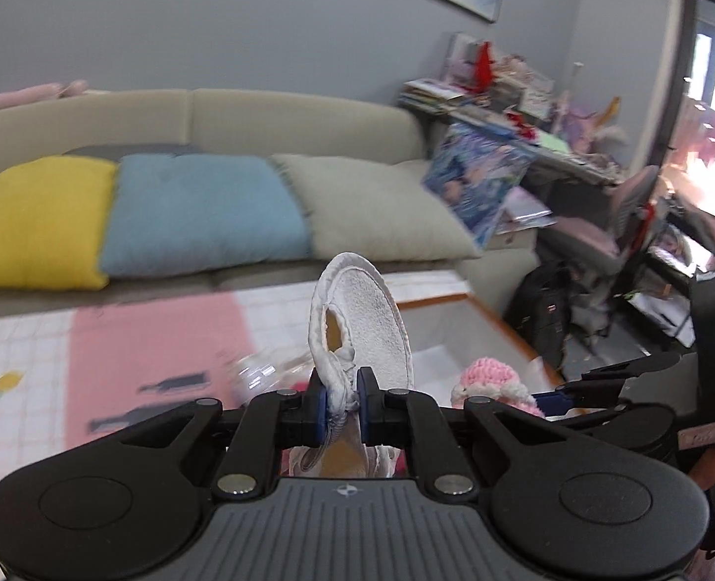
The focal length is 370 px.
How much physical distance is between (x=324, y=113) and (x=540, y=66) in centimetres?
153.6

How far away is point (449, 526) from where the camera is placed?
48 millimetres

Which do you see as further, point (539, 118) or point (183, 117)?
point (539, 118)

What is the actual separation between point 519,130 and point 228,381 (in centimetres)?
132.9

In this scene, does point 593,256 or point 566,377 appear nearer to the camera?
point 566,377

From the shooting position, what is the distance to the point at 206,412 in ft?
0.282

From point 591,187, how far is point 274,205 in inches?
74.77

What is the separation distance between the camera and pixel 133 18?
0.879 m

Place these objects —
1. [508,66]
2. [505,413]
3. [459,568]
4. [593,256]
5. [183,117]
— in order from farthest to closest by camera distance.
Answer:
1. [508,66]
2. [593,256]
3. [183,117]
4. [505,413]
5. [459,568]

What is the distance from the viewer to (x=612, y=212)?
1370 millimetres

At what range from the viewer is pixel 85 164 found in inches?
26.42

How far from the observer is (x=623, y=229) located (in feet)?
4.286

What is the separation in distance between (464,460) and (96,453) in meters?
0.076

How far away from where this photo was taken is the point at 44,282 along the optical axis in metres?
0.473

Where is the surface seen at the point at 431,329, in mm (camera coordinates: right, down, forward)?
(118, 63, 580)

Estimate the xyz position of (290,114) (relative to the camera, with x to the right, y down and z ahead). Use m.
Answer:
(-0.244, -0.647, 1.234)

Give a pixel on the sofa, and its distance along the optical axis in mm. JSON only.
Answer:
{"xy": [296, 121], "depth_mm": 1248}

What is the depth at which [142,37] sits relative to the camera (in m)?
0.943
